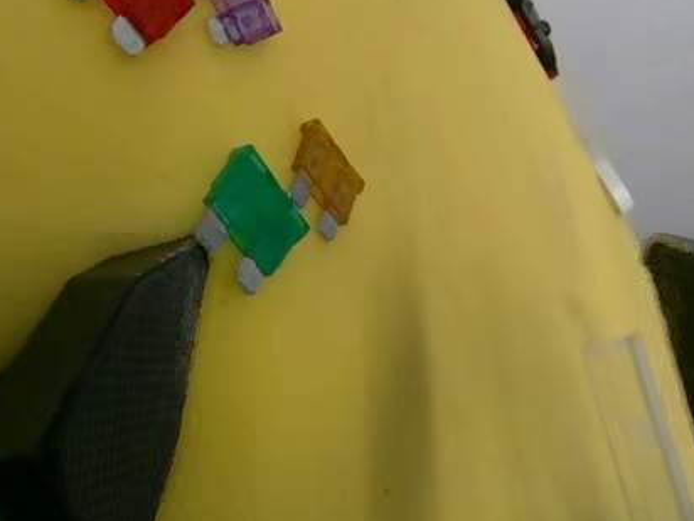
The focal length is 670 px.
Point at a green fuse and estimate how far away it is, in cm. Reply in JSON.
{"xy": [255, 213], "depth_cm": 11.3}
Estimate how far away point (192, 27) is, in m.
0.118
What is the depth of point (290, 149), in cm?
13.6
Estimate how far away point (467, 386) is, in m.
0.171
